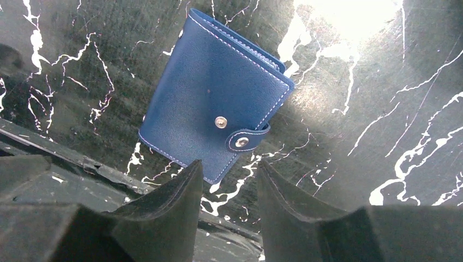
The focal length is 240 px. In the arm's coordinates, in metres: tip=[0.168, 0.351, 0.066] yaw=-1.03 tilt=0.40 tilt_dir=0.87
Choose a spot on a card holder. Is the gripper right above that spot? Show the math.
Card holder: at (224, 89)
Spot straight below the gripper: (225, 138)
Error right in the image ≈ -0.001 m
Error up in the image ≈ 0.037 m
Image right, in the arm's axes = (cos(yaw), sin(yaw)) = (cos(-1.03), sin(-1.03)) = (0.515, -0.857)
Image up, in the arm's axes = (-sin(yaw), cos(yaw)) = (0.857, 0.515)
Move = error right · image right + error up · image up = -0.001 · (0.515, -0.857) + 0.037 · (0.857, 0.515) = (0.031, 0.020) m
New position = tip + move = (0.168, 0.351) + (0.031, 0.020) = (0.199, 0.371) m
Distance to move = √(0.031² + 0.020²) = 0.037 m
Lined up (within 0.02 m)? 0.037 ≥ 0.02, so no
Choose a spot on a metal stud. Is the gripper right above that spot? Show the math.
Metal stud: at (220, 120)
Spot straight below the gripper: (225, 138)
Error right in the image ≈ -0.004 m
Error up in the image ≈ 0.014 m
Image right, in the arm's axes = (cos(yaw), sin(yaw)) = (cos(-1.03), sin(-1.03)) = (0.515, -0.857)
Image up, in the arm's axes = (-sin(yaw), cos(yaw)) = (0.857, 0.515)
Move = error right · image right + error up · image up = -0.004 · (0.515, -0.857) + 0.014 · (0.857, 0.515) = (0.010, 0.011) m
New position = tip + move = (0.168, 0.351) + (0.010, 0.011) = (0.178, 0.362) m
Distance to move = √(0.010² + 0.011²) = 0.015 m
Lined up (within 0.02 m)? 0.015 < 0.02, so yes
